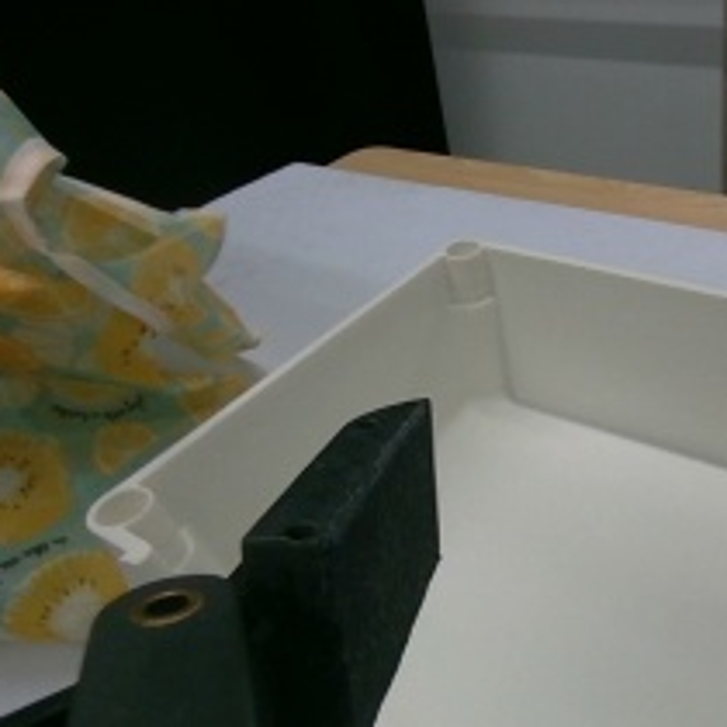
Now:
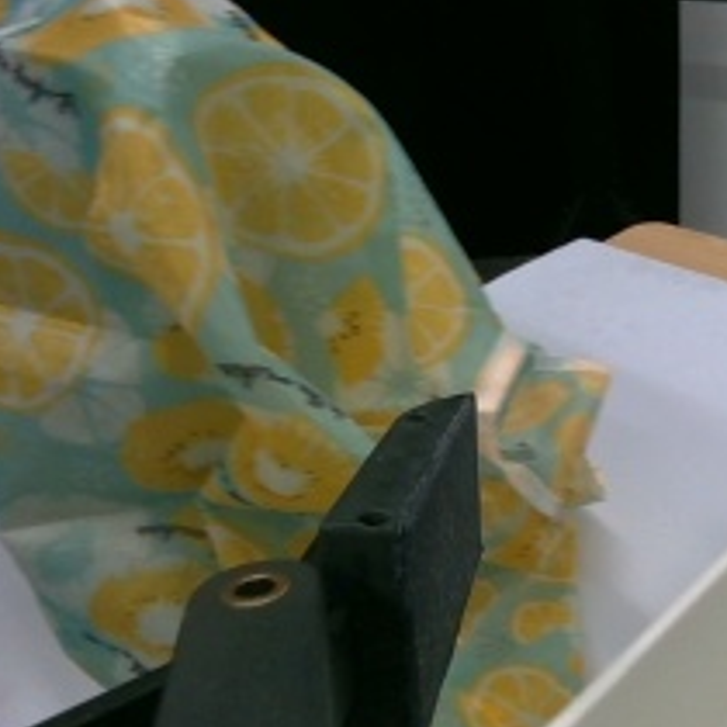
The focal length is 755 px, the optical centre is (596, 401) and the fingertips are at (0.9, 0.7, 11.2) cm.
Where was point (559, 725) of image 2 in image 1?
[146, 469]
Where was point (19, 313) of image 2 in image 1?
out of view
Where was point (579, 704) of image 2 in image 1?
[172, 450]
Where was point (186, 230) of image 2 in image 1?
out of view
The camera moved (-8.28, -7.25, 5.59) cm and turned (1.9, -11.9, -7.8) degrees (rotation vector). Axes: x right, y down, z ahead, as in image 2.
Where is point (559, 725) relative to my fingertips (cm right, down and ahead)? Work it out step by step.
In image 1: (146, 469)
Lens distortion: small
Without the rotation = (146, 469) rotated by (-1.9, 11.9, 7.8) degrees = (330, 441)
Parallax in y = 441 - 725 = -284 px
Pixels from centre = 441 - 401 = 40 px
Depth = (focal length * move down - pixels from centre * move ahead) / parallax = (755 * (-7.25) - 40 * 5.59) / (-284) = (-5473.75 - 223.6) / (-284) = -5697.35 / (-284) = 20.1 cm
Right of the camera = (x - centre x) * depth / focal length = (559 - 596) * 20.1 / 755 = -1.0 cm
Down from the camera = (y - centre y) * depth / focal length = (725 - 401) * 20.1 / 755 = 8.6 cm
Offset = (right, down, depth) - fingertips = (-1.0, 8.6, 20.1) - (0.9, 0.7, 11.2) = (-1.9, 7.9, 8.9) cm
Is that point where the fingertips would close? no
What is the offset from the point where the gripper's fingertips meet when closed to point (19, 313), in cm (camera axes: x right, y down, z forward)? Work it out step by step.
In image 1: out of view, so can't triangulate
Estimated depth ≈ 20.8 cm
Right of the camera ≈ -16.1 cm
Down from the camera ≈ -2.5 cm
Offset = (right, down, depth) - fingertips = (-16.1, -2.5, 20.8) - (0.9, 0.7, 11.2) = (-17.0, -3.2, 9.6) cm
Is that point where the fingertips would close? no
